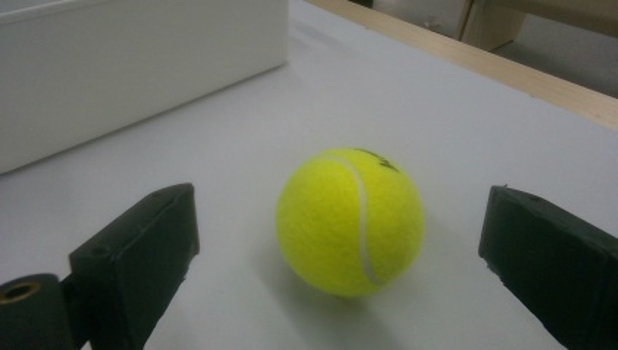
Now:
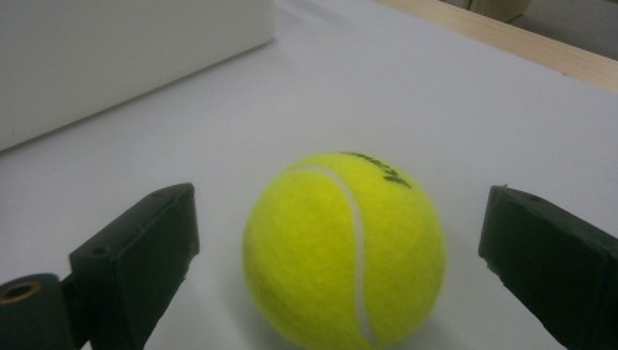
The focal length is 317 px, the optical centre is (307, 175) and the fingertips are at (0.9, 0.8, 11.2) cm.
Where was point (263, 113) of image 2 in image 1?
[278, 124]
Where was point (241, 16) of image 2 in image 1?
[260, 43]
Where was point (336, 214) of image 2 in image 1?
[346, 185]
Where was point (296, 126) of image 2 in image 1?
[307, 134]
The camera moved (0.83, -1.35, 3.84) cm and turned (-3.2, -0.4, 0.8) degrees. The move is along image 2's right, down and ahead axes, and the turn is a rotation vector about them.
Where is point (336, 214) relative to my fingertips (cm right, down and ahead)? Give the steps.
In image 1: (346, 185)
Lens distortion: small
Corrected for the turn = (346, 185) rotated by (3.2, 0.4, -0.8) degrees = (348, 167)
Disparity in y = 167 − 214 = -47 px
Pixels from centre = 167 − 175 = -8 px
Depth = (focal length × move down − pixels from centre × move ahead) / disparity = (317 × (-1.35) − (-8) × 3.84) / (-47) = (-427.95 − (-30.72)) / (-47) = -397.23 / (-47) = 8.5 cm
Right of the camera = (x − centre x) × depth / focal length = (336 − 307) × 8.5 / 317 = 0.8 cm
Down from the camera = (y − centre y) × depth / focal length = (214 − 175) × 8.5 / 317 = 1.0 cm
Offset = (right, down, depth) − fingertips = (0.8, 1.0, 8.5) − (0.9, 0.8, 11.2) = (-0.1, 0.2, -2.7) cm
Between the fingers? maybe
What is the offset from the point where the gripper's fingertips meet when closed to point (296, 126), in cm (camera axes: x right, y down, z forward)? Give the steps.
In image 1: (307, 134)
Lens distortion: small
Corrected for the turn = (307, 134) rotated by (3.2, 0.4, -0.8) degrees = (309, 116)
Disparity in x = 309 − 296 = 13 px
Pixels from centre = 309 − 307 = 2 px
Depth = (focal length × move right − pixels from centre × move ahead) / disparity = (317 × 0.83 − 2 × 3.84) / 13 = (263.11 − 7.68) / 13 = 255.43 / 13 = 19.6 cm
Right of the camera = (x − centre x) × depth / focal length = (296 − 307) × 19.6 / 317 = -0.7 cm
Down from the camera = (y − centre y) × depth / focal length = (126 − 175) × 19.6 / 317 = -3.0 cm
Offset = (right, down, depth) − fingertips = (-0.7, -3.0, 19.6) − (0.9, 0.8, 11.2) = (-1.6, -3.8, 8.4) cm
Between the fingers? no
